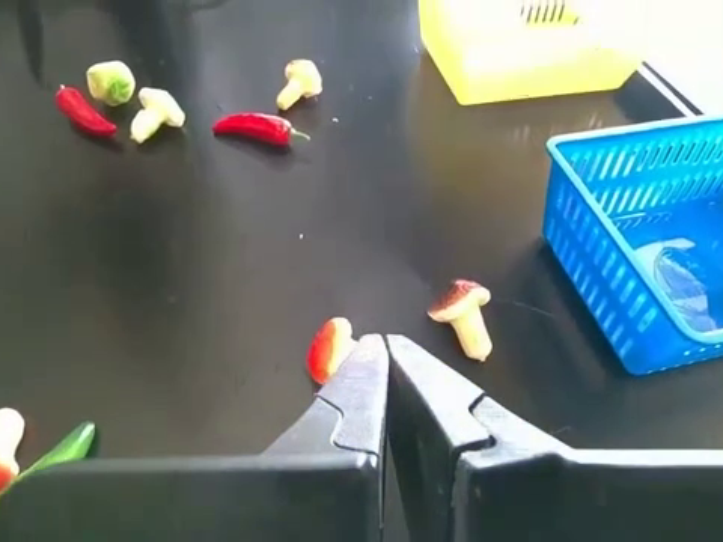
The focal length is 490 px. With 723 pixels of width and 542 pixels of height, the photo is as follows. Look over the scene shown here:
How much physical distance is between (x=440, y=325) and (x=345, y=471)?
0.21m

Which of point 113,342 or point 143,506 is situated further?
point 113,342

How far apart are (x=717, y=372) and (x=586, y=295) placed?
0.221ft

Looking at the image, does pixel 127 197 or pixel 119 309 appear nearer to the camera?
pixel 119 309

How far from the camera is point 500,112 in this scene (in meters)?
0.34

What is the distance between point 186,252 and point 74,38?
0.830 ft

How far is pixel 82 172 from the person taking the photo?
0.941 feet

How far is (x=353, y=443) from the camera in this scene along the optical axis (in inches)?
2.39

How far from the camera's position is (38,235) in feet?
0.84

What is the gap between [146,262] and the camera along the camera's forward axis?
0.25 meters

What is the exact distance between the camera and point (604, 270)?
0.703ft

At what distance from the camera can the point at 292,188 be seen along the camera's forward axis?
0.29 meters

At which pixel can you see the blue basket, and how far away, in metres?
(668,226), 0.277 metres

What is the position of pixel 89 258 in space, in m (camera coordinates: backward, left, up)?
(-0.250, 0.142, 0.007)

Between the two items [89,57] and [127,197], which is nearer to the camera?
[127,197]

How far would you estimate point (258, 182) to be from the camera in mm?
289

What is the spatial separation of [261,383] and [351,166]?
148 mm

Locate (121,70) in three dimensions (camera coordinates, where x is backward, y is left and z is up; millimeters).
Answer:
(-317, 159, 133)

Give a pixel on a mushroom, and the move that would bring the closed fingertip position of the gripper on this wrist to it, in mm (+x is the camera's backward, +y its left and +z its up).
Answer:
(464, 318), offset (-113, -39, -3)
